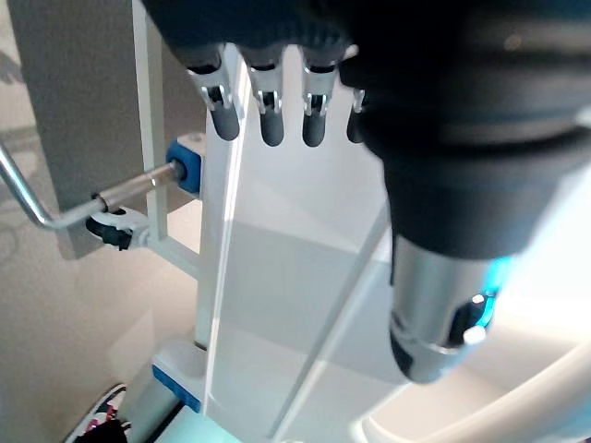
Input: For this image, determine the depth of the spot at pixel (425, 366). In centimeters, please.
Output: Approx. 9 centimeters
Input: For this image, determine the depth of the spot at pixel (256, 291). In centimeters, please.
Output: Approx. 26 centimeters
Input: For this image, determine the depth of the spot at pixel (101, 106). In centimeters, please.
Output: Approx. 52 centimeters
